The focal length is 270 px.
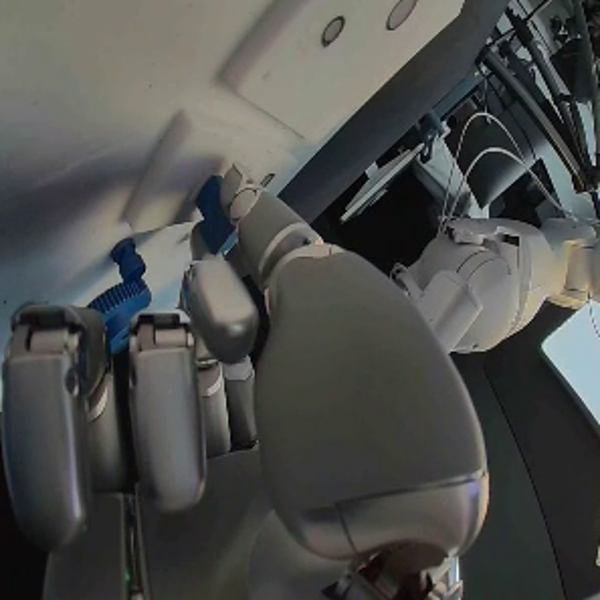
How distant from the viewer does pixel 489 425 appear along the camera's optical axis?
5.484 ft

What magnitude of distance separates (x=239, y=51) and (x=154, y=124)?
3.5 cm

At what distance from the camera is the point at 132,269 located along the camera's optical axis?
0.388 ft

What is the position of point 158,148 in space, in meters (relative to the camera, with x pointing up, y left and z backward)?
(0.045, 0.052, -0.086)

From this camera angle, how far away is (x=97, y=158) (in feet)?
0.216

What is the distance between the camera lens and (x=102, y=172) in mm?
72

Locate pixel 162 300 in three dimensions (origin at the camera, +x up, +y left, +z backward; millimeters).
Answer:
(-1, 129, -235)

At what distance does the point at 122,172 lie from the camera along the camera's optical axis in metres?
0.081

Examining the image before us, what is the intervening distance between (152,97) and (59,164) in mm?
33

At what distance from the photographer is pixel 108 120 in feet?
0.195

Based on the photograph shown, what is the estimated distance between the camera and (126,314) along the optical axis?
0.499ft

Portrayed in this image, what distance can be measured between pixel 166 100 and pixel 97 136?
0.024m

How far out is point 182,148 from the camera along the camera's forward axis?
0.291ft

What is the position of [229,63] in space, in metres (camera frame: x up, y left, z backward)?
(0.065, 0.023, -0.078)

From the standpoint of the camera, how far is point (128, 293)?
14.7 cm
